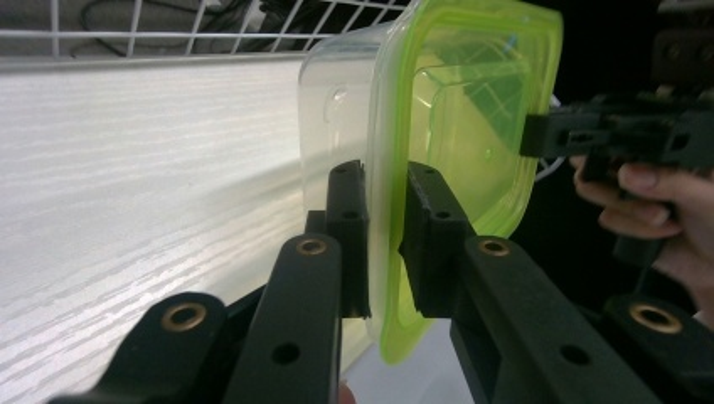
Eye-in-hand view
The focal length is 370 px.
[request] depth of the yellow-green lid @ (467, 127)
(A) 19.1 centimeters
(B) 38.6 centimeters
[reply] A
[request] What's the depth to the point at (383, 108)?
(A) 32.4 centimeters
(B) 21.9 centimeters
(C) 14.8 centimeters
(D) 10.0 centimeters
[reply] D
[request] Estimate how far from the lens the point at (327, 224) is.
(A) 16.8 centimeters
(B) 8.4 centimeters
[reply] B
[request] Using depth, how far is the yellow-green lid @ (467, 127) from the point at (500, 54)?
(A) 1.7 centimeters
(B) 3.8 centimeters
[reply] B
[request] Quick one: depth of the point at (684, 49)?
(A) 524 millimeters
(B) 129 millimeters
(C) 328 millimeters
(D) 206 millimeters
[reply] D
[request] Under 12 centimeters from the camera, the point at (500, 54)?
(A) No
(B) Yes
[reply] A
